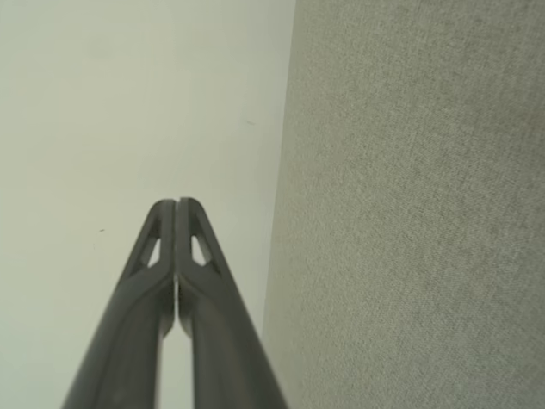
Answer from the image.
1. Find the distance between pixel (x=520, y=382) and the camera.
0.179 m.
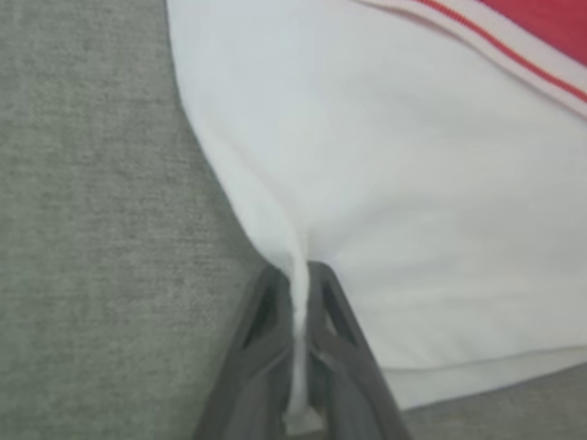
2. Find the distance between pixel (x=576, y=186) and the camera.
0.126 m.
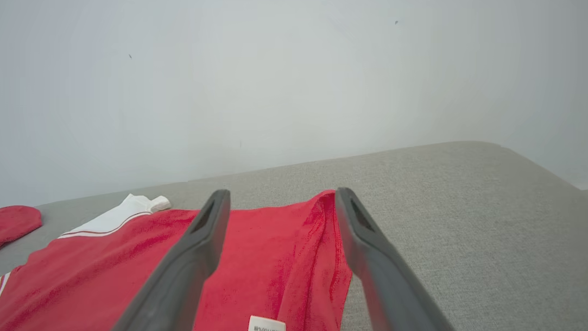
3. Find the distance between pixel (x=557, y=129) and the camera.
0.631 m.
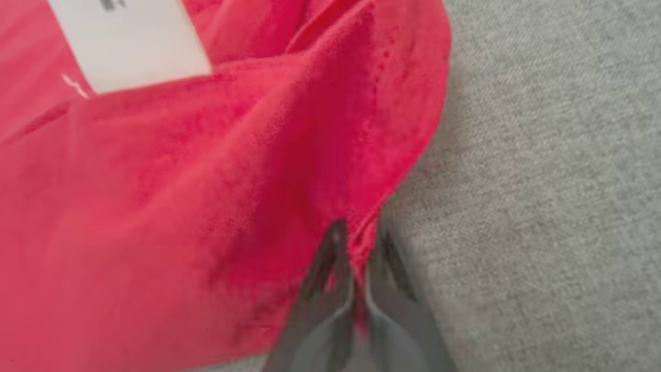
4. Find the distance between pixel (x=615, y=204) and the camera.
0.088 m.
